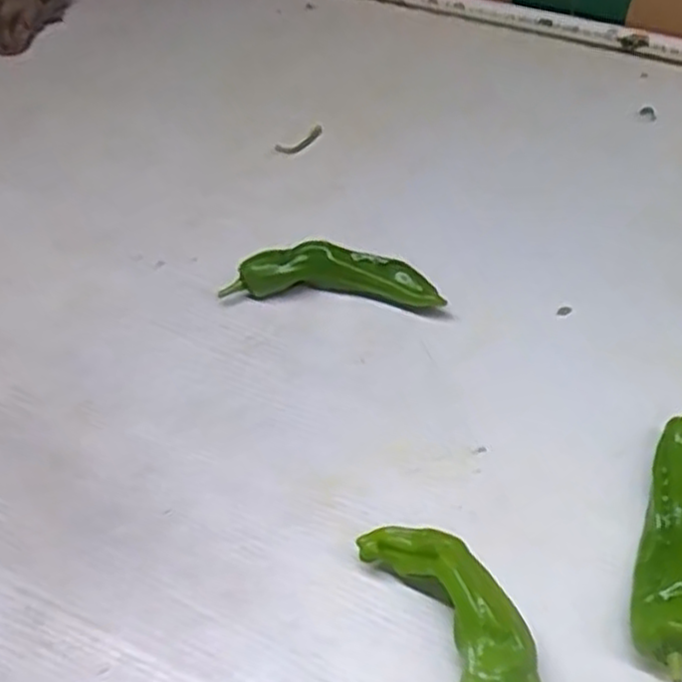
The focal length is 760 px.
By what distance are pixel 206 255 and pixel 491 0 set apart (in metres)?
0.444

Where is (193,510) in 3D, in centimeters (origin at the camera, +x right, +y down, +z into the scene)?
(-9.6, 11.1, 49.6)

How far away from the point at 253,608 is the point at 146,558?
0.081 m

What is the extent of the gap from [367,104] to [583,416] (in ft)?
1.343

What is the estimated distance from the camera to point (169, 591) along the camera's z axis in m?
0.458

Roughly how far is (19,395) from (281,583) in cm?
27.2

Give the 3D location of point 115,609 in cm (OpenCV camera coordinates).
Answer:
(-13.5, 16.2, 45.3)

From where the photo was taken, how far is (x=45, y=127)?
2.983ft

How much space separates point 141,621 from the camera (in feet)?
1.461

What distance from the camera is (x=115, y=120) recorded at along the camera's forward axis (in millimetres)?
904

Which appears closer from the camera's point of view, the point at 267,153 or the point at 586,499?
the point at 586,499

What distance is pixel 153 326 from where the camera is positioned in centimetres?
63.3

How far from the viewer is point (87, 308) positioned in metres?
0.665

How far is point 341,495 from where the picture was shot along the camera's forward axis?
487 millimetres

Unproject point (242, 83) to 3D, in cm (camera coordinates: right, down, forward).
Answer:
(-10.3, -27.1, 87.4)

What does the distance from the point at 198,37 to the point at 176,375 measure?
0.583m

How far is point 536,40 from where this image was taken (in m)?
0.810

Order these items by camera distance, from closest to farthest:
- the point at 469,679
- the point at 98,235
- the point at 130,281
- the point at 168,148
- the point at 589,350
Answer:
the point at 469,679 < the point at 589,350 < the point at 130,281 < the point at 98,235 < the point at 168,148

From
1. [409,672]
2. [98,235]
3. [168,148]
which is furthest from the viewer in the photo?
[168,148]

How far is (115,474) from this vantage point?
52.6 centimetres

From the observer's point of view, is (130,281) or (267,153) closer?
(130,281)

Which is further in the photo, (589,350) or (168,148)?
(168,148)

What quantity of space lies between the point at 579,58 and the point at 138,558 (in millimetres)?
633
